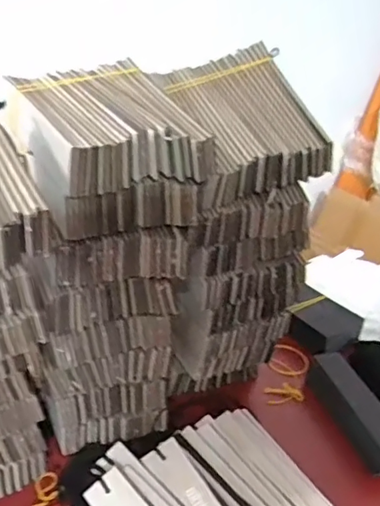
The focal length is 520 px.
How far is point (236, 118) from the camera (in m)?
0.386
